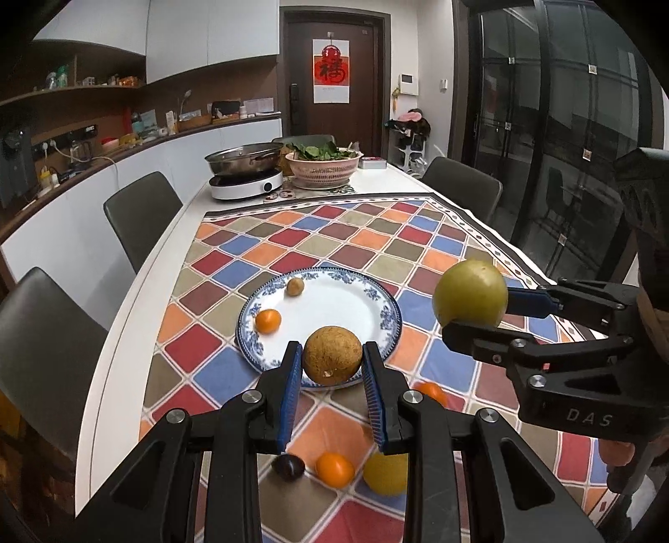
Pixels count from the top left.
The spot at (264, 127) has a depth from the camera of 61.6 in.
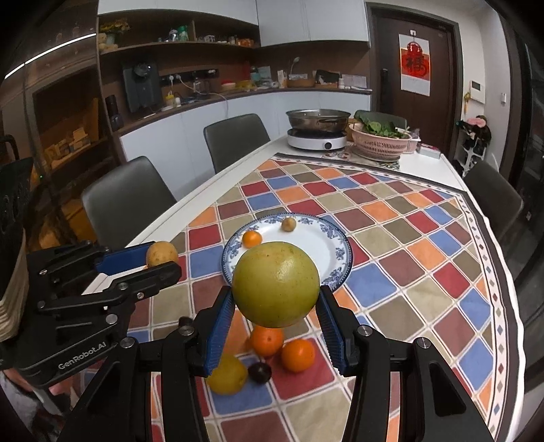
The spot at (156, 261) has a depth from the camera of 5.2 in.
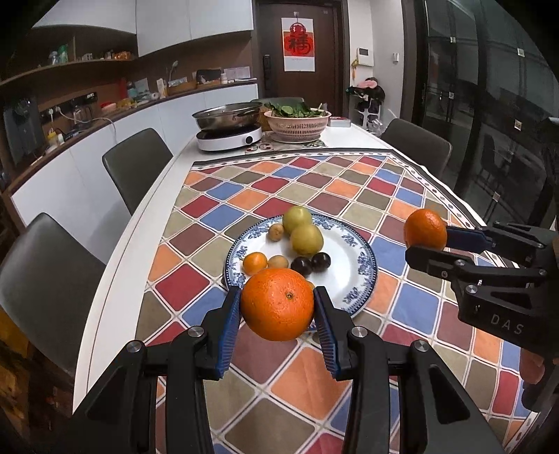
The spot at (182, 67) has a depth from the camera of 54.9 in.
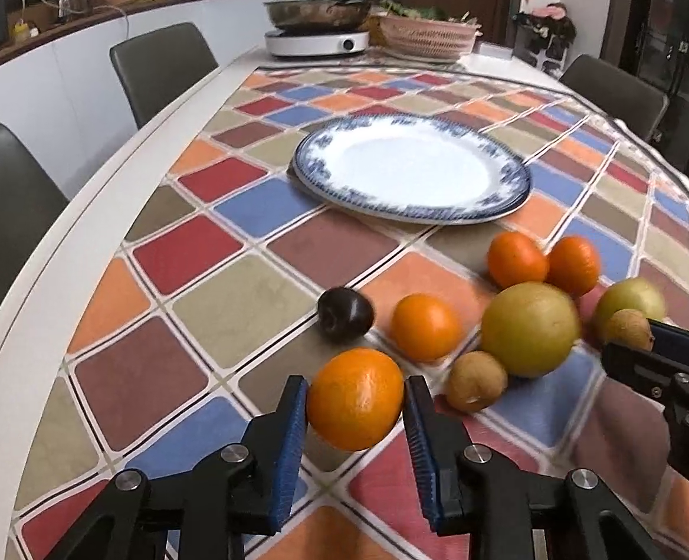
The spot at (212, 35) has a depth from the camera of 60.1 in.
